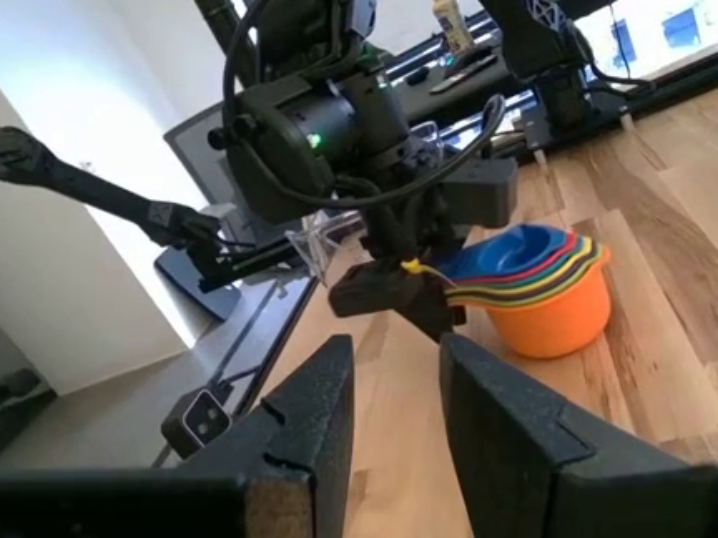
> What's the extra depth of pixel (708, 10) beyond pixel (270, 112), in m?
0.58 m
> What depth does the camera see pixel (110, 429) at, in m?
2.85 m
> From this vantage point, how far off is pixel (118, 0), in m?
3.22 m
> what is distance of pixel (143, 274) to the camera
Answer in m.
3.15 m
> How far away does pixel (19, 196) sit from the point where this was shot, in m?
2.95 m
